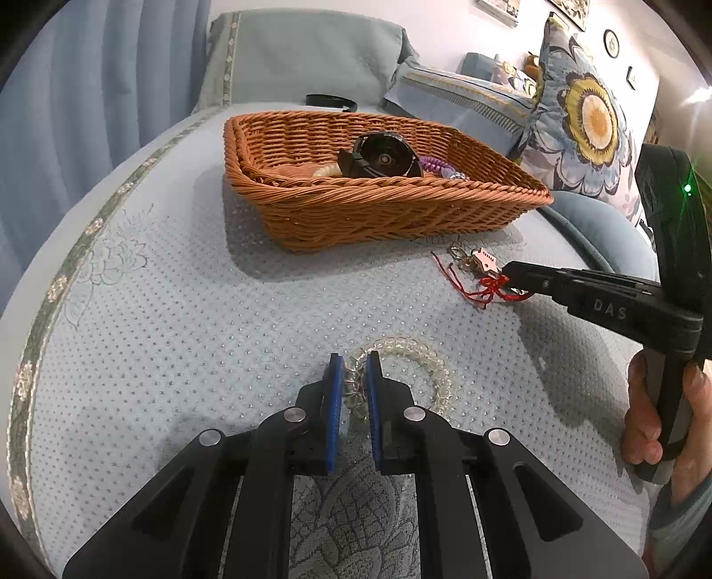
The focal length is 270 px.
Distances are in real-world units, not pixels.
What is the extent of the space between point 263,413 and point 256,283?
0.077 m

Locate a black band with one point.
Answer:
(332,101)

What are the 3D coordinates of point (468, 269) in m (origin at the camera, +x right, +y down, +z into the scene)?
(0.084, -0.019, 0.191)

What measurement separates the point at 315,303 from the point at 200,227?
4.56 inches

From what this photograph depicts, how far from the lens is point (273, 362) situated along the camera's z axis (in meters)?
0.121

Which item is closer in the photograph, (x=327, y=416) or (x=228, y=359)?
(x=327, y=416)

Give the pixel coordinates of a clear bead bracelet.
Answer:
[427,356]

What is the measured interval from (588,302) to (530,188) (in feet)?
0.634

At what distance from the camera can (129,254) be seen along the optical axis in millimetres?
153

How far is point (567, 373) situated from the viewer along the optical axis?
0.138 m

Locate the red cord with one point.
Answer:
(501, 282)

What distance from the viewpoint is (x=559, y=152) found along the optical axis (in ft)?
1.054

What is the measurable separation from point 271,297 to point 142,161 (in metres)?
0.374

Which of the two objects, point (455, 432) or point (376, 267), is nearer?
point (455, 432)

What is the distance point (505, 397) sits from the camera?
4.89 inches

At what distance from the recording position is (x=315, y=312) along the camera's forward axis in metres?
0.145

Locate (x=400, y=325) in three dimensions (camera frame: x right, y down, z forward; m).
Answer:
(0.025, 0.017, 0.147)

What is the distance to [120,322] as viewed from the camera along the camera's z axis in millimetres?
115

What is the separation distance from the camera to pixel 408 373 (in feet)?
0.419

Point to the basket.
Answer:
(392, 192)
